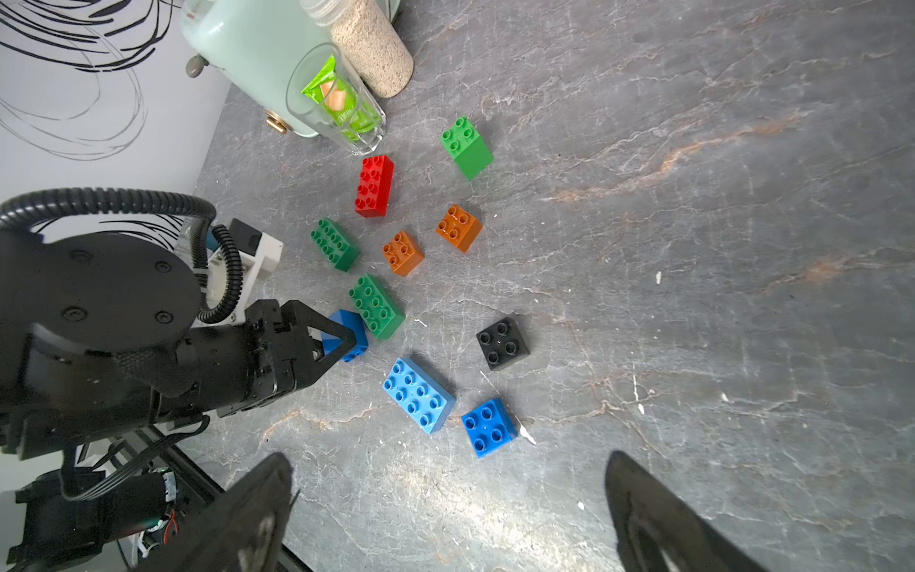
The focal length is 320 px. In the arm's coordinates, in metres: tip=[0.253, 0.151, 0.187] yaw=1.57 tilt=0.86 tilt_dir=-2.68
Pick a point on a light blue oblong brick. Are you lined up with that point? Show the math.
Light blue oblong brick: at (418, 394)
Spot straight below the gripper: (556, 416)
Offset right in the image ≈ -0.112 m
Offset up in the image ≈ 0.014 m
Image right, in the arm's axes = (cos(yaw), sin(yaw)) = (cos(1.57), sin(1.57)) = (0.001, 1.000)
Image up, in the arm's axes = (-sin(yaw), cos(yaw)) = (-1.000, 0.001)
Move = offset right · image right + offset up · image up = -0.112 · (0.001, 1.000) + 0.014 · (-1.000, 0.001) = (-0.014, -0.112) m
New position = tip + move = (0.253, 0.151) + (-0.014, -0.112) = (0.239, 0.039) m
Length of the move = √((-0.014)² + (-0.112)²) = 0.113 m
Lined up (within 0.02 m)? 0.113 ≥ 0.02, so no
